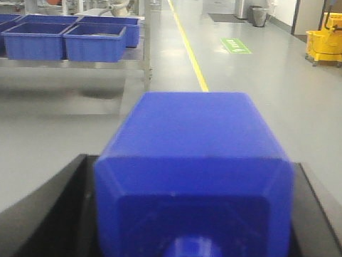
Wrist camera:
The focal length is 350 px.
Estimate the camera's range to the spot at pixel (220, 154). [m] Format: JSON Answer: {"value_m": 0.079}
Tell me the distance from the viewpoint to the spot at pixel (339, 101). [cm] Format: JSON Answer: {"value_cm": 274.1}
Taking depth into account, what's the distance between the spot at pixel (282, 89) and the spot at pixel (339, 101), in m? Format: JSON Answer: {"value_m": 0.446}
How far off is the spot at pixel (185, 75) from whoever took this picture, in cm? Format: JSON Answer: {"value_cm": 317.6}
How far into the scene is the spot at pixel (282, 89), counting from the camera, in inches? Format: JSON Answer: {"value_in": 115.3}
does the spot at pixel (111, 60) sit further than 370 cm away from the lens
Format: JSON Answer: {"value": false}
